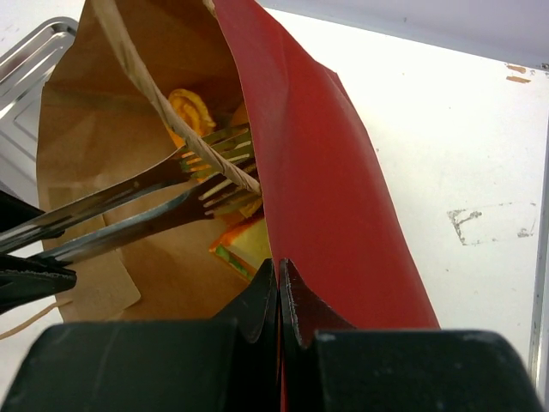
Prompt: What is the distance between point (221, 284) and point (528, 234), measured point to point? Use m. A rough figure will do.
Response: Roughly 0.36 m.

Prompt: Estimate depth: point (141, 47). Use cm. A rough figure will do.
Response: Maybe 25 cm.

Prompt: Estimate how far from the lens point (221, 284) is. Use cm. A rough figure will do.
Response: About 33 cm from the camera.

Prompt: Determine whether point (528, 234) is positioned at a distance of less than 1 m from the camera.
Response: Yes

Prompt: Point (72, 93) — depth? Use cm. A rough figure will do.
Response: Roughly 28 cm.

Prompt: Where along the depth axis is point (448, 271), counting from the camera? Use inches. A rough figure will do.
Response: Roughly 15 in from the viewpoint.

